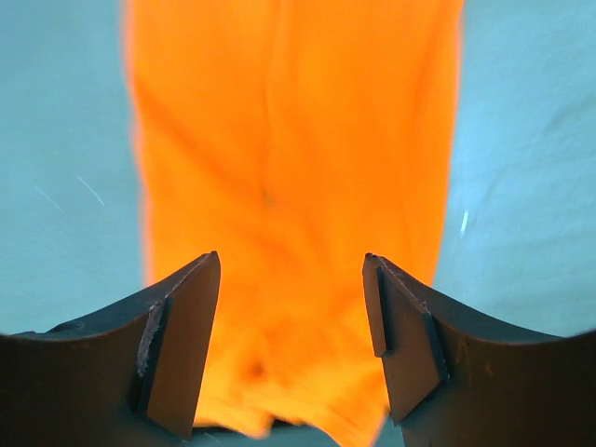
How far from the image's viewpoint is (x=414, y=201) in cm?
23.2

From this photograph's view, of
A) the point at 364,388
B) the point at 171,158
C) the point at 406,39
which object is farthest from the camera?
the point at 364,388

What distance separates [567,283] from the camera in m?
0.237

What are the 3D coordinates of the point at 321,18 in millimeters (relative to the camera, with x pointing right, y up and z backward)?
(13, 117, -207)

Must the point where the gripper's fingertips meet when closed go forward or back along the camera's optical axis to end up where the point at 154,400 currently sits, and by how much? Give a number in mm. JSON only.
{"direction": "back", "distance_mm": 64}

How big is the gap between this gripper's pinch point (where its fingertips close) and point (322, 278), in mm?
104

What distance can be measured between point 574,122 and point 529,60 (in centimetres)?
4.6

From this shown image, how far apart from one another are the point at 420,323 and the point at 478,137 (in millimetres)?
176

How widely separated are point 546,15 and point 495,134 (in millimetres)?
69

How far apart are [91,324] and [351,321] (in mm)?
197

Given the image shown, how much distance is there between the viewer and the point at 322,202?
23.7 centimetres

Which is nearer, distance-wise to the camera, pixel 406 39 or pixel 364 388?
pixel 406 39

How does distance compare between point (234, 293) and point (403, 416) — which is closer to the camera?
point (403, 416)

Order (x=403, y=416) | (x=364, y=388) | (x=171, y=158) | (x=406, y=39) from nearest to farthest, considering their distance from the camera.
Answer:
1. (x=403, y=416)
2. (x=406, y=39)
3. (x=171, y=158)
4. (x=364, y=388)

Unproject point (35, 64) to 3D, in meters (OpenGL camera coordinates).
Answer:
(-0.185, 0.111, -0.253)

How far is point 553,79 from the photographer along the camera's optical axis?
212mm

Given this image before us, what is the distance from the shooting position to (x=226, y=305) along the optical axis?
0.264 meters

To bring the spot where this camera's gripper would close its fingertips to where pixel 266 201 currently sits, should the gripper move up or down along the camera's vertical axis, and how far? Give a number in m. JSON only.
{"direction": "up", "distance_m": 0.032}

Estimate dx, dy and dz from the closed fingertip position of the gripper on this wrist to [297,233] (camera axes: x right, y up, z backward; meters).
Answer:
(0.001, 0.011, -0.096)

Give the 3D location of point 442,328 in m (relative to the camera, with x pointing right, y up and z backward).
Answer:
(0.031, -0.023, -0.078)

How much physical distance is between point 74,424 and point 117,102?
24.1 cm

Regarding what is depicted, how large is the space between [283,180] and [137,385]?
0.173 metres

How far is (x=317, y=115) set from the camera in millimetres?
220

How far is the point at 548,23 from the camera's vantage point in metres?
0.207

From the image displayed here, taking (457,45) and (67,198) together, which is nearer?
(457,45)

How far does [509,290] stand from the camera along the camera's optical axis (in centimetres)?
24.3

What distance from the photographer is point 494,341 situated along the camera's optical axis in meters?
0.064
